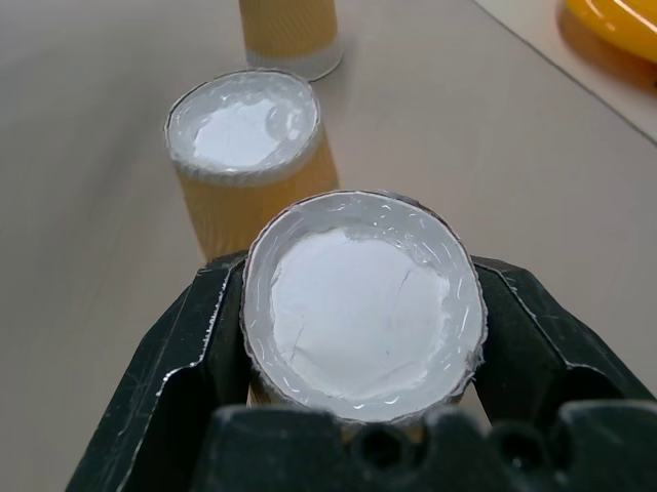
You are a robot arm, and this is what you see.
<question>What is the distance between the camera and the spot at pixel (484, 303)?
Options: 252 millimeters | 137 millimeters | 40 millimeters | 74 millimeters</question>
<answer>74 millimeters</answer>
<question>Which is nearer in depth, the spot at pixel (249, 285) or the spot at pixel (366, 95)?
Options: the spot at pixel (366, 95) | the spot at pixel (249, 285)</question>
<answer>the spot at pixel (249, 285)</answer>
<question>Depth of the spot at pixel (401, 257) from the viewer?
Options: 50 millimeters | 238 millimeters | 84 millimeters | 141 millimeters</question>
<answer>84 millimeters</answer>
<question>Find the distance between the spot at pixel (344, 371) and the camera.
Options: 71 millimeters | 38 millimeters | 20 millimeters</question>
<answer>71 millimeters</answer>
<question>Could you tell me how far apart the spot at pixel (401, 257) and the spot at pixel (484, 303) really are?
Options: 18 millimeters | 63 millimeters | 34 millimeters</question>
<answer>18 millimeters</answer>
